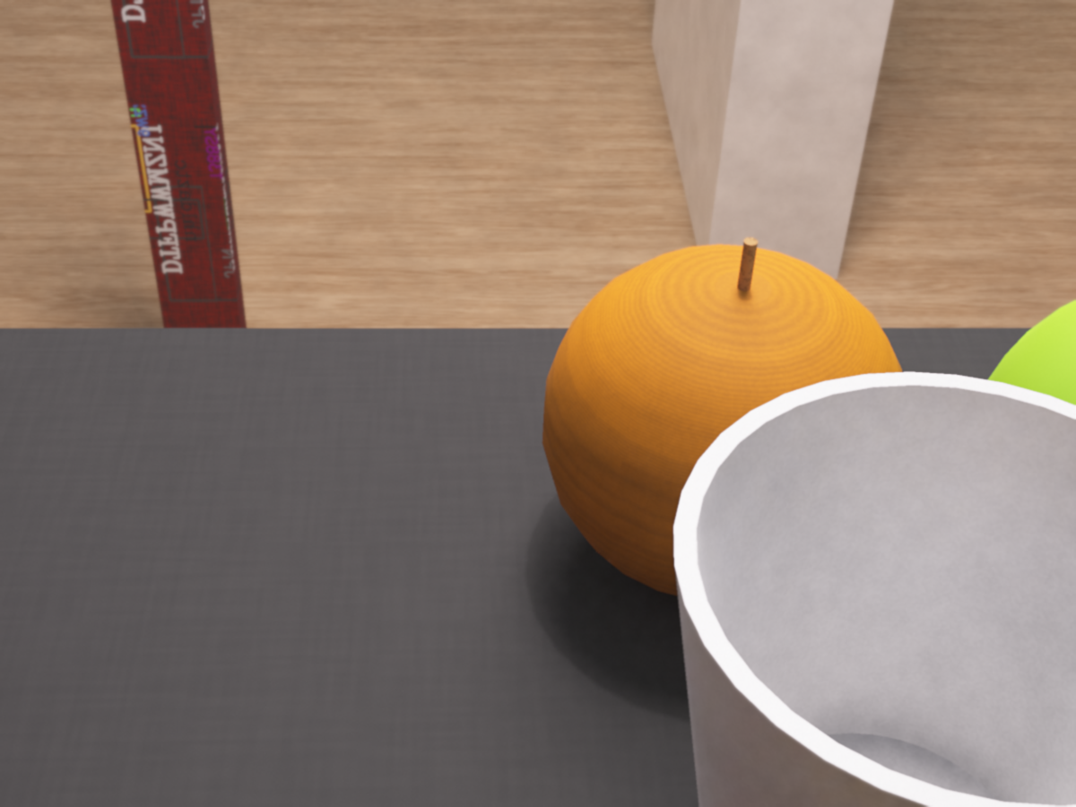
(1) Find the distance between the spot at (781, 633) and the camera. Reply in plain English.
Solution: The spot at (781, 633) is at a depth of 253mm.
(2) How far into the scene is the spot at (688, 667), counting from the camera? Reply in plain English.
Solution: The depth of the spot at (688, 667) is 212mm.
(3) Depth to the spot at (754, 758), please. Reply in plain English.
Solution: The camera depth at the spot at (754, 758) is 194mm.
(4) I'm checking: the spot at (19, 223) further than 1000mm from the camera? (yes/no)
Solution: yes
